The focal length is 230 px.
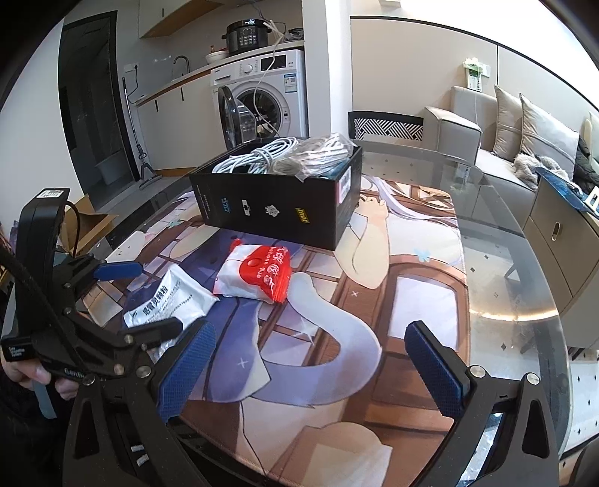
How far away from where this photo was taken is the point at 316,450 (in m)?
0.099

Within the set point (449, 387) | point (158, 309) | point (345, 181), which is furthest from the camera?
point (345, 181)

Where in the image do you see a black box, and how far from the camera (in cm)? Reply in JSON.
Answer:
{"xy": [277, 195], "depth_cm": 20.7}

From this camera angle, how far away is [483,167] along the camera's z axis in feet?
2.387

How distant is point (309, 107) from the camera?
3.399 ft

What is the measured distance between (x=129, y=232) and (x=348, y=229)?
401mm

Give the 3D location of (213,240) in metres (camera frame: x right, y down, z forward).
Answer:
(-0.115, -0.022, 0.253)

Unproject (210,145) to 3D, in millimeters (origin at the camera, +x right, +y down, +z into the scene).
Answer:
(-776, -882, 1494)

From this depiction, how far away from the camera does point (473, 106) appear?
0.917m

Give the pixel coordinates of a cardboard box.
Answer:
(86,225)

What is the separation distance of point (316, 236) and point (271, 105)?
1.200 metres

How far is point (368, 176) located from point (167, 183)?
6.728 feet

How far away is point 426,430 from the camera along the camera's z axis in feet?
0.322

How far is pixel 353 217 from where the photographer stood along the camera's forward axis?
270mm

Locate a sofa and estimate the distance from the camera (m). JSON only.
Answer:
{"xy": [457, 136], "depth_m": 0.663}

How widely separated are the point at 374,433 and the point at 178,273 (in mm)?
204

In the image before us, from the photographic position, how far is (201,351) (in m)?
0.088

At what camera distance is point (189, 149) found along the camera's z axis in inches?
61.93

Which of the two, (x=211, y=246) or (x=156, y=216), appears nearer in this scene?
(x=211, y=246)

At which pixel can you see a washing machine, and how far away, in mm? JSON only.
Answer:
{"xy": [262, 97], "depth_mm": 1031}

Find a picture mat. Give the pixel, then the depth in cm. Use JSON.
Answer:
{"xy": [412, 300], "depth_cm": 17.5}

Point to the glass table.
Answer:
(524, 262)

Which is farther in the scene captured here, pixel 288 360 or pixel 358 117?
pixel 358 117
